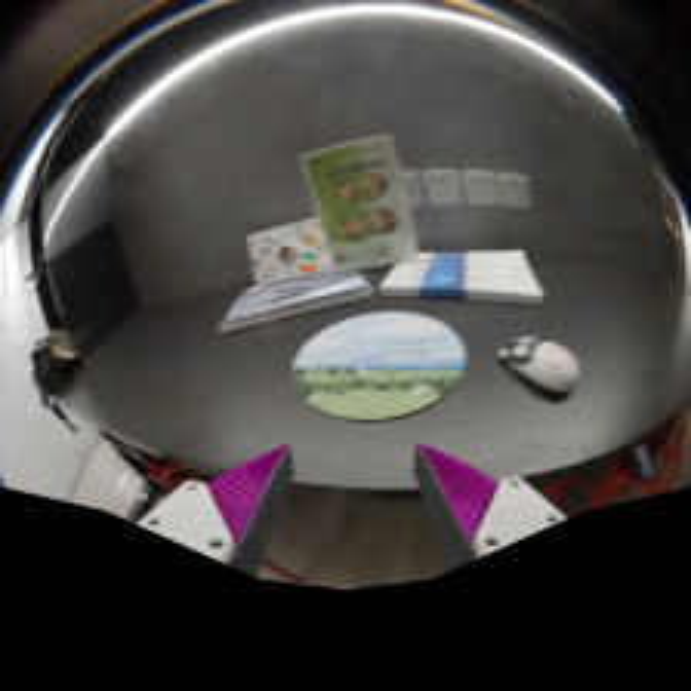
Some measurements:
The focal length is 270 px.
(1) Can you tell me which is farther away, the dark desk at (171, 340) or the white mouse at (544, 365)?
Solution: The dark desk.
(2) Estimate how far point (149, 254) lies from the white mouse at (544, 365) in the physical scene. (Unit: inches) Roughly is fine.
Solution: 46 in.
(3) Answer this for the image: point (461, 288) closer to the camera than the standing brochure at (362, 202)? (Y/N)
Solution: Y.
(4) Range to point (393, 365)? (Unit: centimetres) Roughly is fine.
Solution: 32 cm.
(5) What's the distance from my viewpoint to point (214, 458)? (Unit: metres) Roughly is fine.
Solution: 0.24 m.
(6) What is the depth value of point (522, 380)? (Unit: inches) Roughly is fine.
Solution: 10 in.
